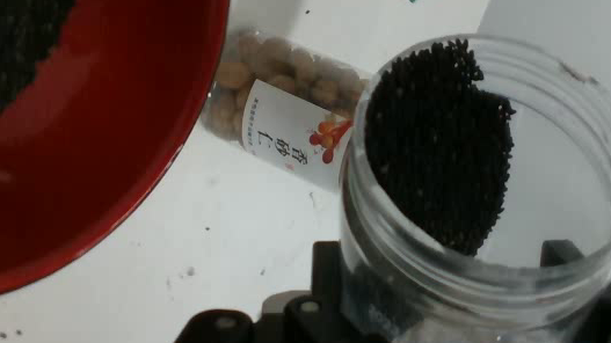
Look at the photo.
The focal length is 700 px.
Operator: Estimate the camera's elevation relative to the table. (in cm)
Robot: 21.1
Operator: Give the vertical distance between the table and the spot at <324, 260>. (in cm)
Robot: 15.2
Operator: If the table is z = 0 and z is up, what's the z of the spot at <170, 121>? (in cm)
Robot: 5.4
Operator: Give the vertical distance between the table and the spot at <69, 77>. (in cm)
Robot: 1.9
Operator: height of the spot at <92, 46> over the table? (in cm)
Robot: 2.1
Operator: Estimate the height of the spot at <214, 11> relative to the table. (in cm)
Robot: 5.7
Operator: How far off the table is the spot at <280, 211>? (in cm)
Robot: 0.0
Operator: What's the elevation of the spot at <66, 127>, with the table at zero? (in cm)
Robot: 2.6
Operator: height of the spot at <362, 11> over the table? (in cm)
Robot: 0.0
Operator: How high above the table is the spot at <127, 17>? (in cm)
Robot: 2.9
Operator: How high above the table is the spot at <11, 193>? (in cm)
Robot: 3.3
